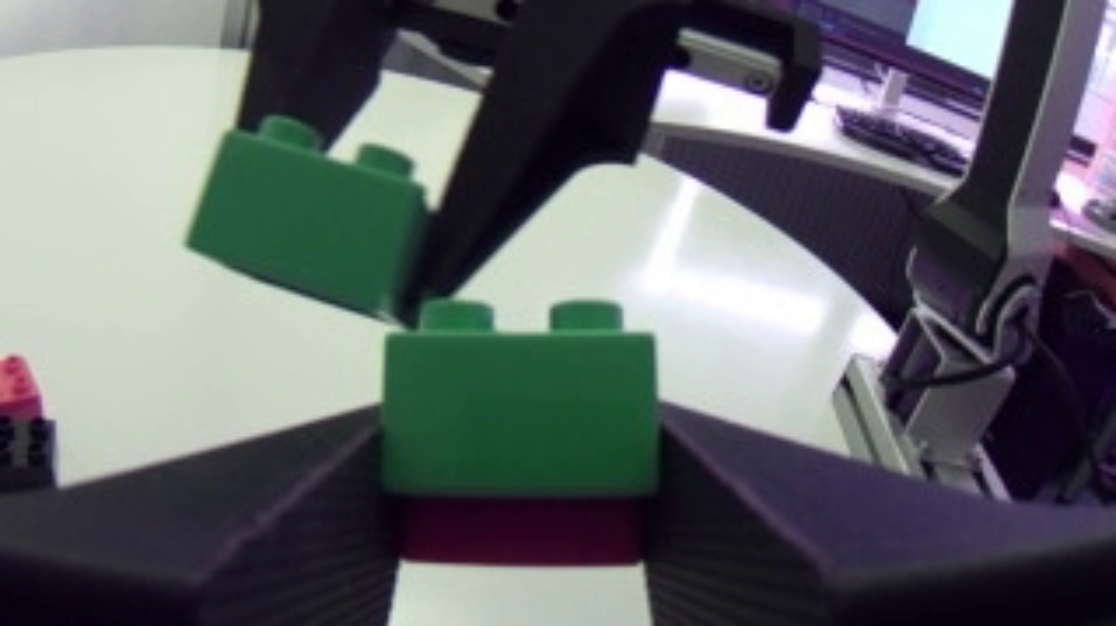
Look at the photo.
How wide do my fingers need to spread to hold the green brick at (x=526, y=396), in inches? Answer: 0.8 inches.
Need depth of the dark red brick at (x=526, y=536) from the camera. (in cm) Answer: 9.4 centimeters.
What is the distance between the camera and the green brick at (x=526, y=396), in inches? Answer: 3.6 inches.
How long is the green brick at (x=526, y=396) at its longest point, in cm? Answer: 3.2 centimeters.
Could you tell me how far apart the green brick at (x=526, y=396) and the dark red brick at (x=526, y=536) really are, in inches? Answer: 0.8 inches.
